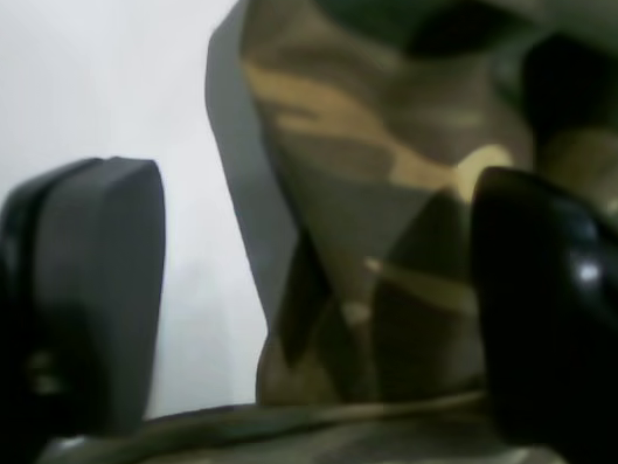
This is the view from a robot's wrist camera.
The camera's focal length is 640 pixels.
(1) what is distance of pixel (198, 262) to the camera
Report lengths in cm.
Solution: About 14.5 cm from the camera.
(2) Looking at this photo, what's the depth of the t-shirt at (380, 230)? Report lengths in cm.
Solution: 13.0 cm.
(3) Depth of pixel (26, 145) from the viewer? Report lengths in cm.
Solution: 13.6 cm or so.
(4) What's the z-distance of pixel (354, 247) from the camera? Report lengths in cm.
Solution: Around 12.9 cm.
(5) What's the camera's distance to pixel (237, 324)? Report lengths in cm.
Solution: It's about 14.6 cm away.
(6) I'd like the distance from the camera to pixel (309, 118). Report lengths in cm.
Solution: 13.7 cm, roughly.
